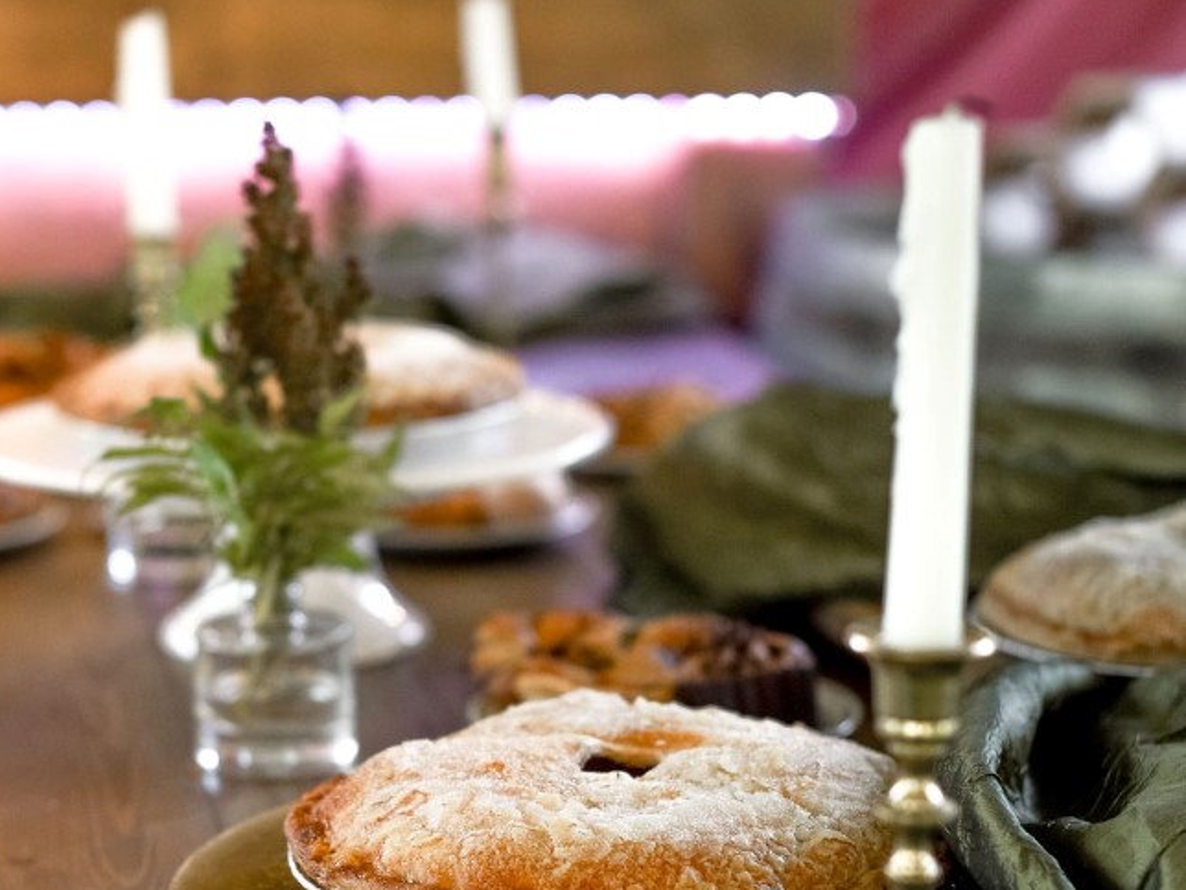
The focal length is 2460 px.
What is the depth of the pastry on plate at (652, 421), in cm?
226.2
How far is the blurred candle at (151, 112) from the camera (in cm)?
192.6
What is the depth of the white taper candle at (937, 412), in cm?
74.5
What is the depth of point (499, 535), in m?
1.940
